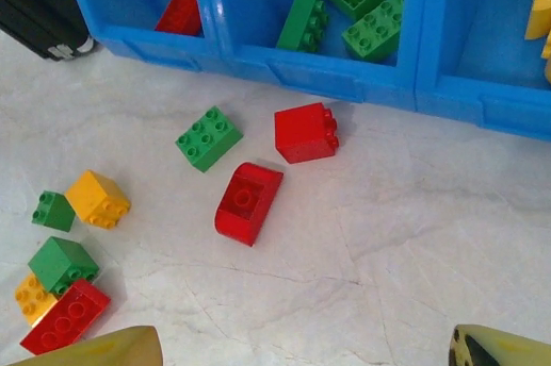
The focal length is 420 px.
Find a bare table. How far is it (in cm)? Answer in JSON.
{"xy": [441, 252], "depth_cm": 28.3}
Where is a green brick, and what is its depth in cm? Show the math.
Position in the image: (209, 137)
Endpoints: (187, 159), (229, 119)
Size in pixels = √((229 − 187)² + (159 − 119)²) = 58 px
Real size ≈ 4.8 cm
Distance from the camera = focal length × real size / size in pixels = 420 × 4.8 / 58 = 34.8 cm
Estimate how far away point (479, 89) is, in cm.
25.2
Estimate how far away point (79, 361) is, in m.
0.073
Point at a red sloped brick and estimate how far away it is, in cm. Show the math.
Position in the image: (246, 202)
Endpoints: (231, 237), (262, 165)
Size in pixels = √((262 − 231)² + (237 − 165)²) = 78 px
Real size ≈ 6.1 cm
Distance from the camera = focal length × real size / size in pixels = 420 × 6.1 / 78 = 32.8 cm
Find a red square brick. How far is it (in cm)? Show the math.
Position in the image: (306, 132)
Endpoints: (275, 139), (337, 127)
Size in pixels = √((337 − 275)² + (139 − 127)²) = 63 px
Real size ≈ 5.0 cm
Distance from the camera = focal length × real size / size in pixels = 420 × 5.0 / 63 = 33.3 cm
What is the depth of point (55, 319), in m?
0.335
